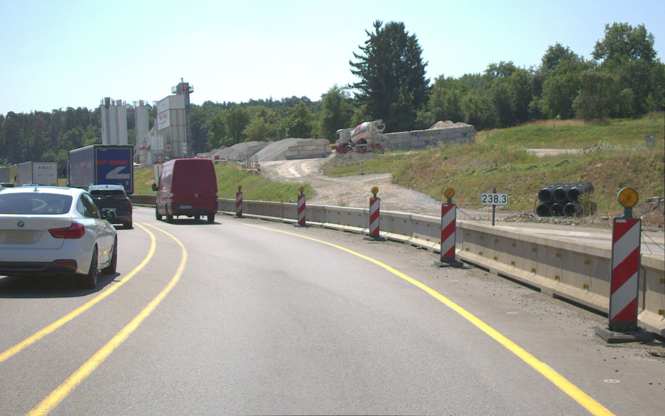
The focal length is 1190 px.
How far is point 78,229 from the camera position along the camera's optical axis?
16.0 m

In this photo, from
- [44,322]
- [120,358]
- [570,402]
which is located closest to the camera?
[570,402]

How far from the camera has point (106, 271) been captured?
771 inches

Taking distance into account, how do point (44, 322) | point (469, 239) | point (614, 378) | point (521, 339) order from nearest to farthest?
point (614, 378) < point (521, 339) < point (44, 322) < point (469, 239)

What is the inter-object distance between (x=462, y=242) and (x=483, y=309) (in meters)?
8.23

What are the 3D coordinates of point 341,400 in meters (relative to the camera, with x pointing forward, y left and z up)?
(8.44, -0.08, -1.39)

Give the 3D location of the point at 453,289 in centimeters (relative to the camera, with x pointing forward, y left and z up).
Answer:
(1727, -179, -124)

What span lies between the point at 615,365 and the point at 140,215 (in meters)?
33.0

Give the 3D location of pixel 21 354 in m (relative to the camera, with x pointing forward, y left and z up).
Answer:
(10.53, 2.74, -1.33)

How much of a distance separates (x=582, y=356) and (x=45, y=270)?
7955 millimetres

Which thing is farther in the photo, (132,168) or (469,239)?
(132,168)

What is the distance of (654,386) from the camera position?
899 cm

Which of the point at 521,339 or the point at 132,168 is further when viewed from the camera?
the point at 132,168

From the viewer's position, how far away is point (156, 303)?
1503 centimetres

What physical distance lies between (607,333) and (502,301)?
3.65m

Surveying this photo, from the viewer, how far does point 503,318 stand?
1358 centimetres

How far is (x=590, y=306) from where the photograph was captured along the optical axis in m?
14.8

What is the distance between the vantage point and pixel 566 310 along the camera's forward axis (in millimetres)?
14448

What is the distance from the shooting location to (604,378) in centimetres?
939

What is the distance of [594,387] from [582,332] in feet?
11.2

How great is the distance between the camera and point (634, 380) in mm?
9324

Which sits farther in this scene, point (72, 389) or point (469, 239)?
point (469, 239)

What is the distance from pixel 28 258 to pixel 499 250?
9.06m
